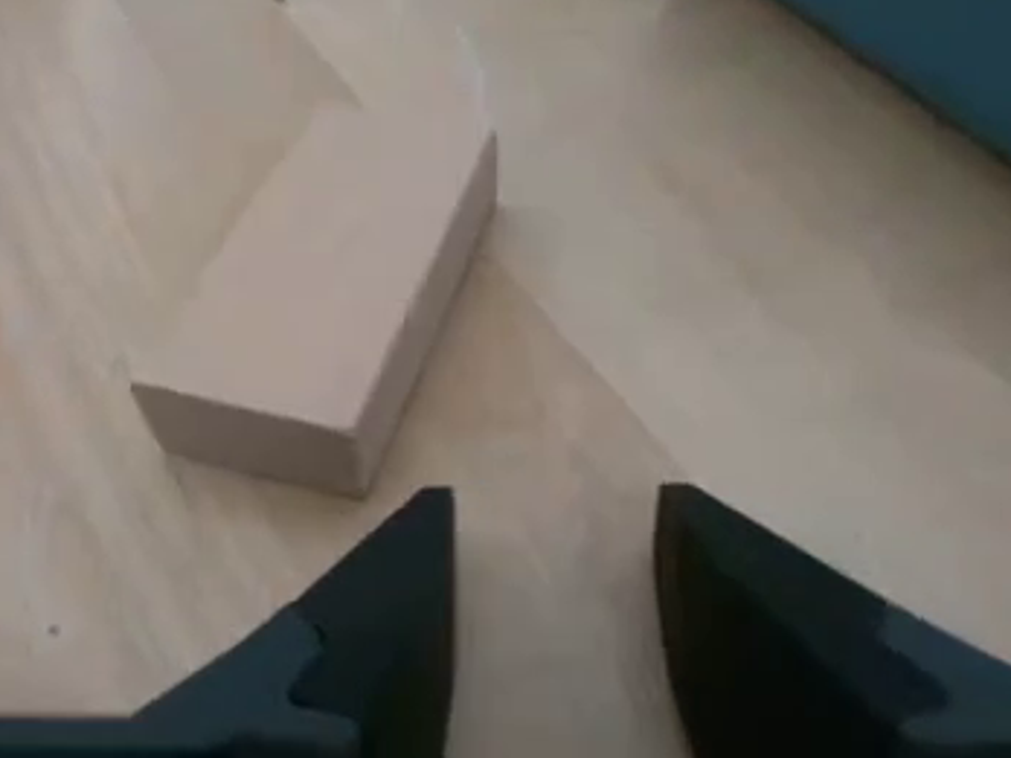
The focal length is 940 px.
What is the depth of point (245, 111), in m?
0.17
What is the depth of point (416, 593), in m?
0.08
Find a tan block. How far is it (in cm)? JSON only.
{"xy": [271, 390], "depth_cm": 10.9}
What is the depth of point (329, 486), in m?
0.12
